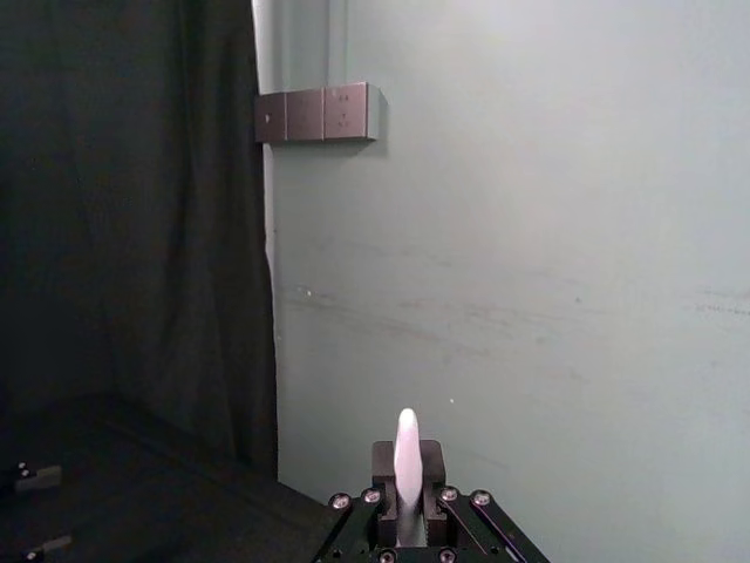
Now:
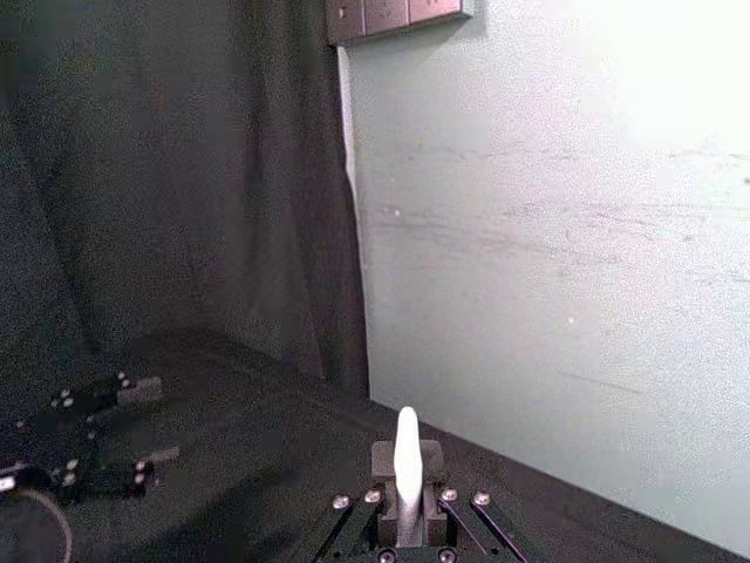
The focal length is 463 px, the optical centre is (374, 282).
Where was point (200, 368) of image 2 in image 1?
[106, 441]
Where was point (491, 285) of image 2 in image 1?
[388, 365]
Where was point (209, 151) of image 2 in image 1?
[134, 230]
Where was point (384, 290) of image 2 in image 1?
[295, 361]
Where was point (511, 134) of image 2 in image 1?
[406, 239]
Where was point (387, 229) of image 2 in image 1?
[299, 307]
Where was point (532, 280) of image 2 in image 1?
[421, 364]
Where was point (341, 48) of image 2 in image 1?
[266, 145]
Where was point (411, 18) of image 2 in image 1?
[326, 134]
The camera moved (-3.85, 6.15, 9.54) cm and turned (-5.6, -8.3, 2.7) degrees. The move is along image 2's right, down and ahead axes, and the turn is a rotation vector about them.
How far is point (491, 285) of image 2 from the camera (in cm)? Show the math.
In image 1: (388, 365)
Lens distortion: small
Corrected for the turn = (388, 365) rotated by (5.6, 8.3, -2.7) degrees = (458, 317)
Parallax in x = 458 - 491 = -33 px
Pixels from centre = 458 - 374 = 84 px
Depth = (focal length * move right - pixels from centre * move ahead) / parallax = (463 * (-3.85) - 84 * 9.54) / (-33) = (-1782.55 - 801.36) / (-33) = -2583.91 / (-33) = 78.3 cm
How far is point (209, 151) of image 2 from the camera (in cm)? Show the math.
In image 1: (134, 230)
Lens distortion: small
Corrected for the turn = (134, 230) rotated by (5.6, 8.3, -2.7) degrees = (208, 198)
Parallax in y = 198 - 151 = 47 px
Pixels from centre = 198 - 282 = -84 px
Depth = (focal length * move down - pixels from centre * move ahead) / parallax = (463 * 6.15 - (-84) * 9.54) / 47 = (2847.45 - (-801.36)) / 47 = 3648.81 / 47 = 77.6 cm
